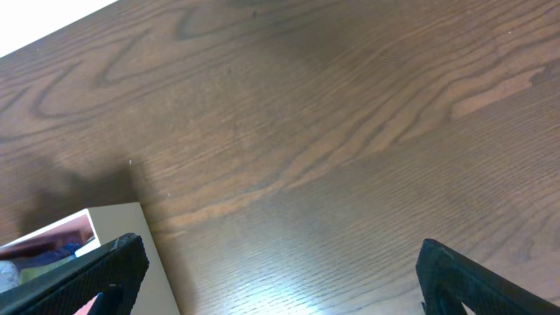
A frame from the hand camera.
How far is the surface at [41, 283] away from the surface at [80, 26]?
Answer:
approximately 18.7 inches
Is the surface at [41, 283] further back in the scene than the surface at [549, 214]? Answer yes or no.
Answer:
no
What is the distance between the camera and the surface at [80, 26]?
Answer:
approximately 16.3 inches
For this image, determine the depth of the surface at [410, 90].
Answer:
approximately 13.9 inches
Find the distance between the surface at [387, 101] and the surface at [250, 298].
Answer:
approximately 11.8 inches
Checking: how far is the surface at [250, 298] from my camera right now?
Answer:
approximately 13.9 inches
